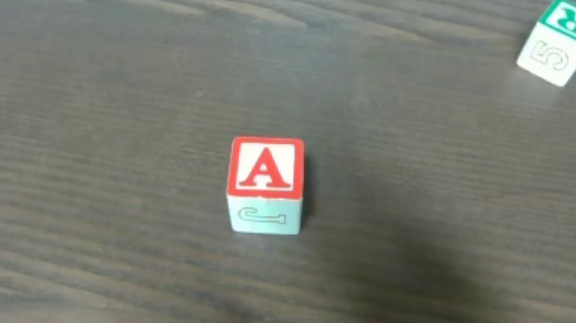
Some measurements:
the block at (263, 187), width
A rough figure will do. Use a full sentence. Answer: The estimated width of the block at (263, 187) is 30 mm.
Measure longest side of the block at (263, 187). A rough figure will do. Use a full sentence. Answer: The longest side of the block at (263, 187) is approximately 42 mm.
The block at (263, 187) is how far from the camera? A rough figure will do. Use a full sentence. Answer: In camera coordinates, the block at (263, 187) has a depth of 193 mm.
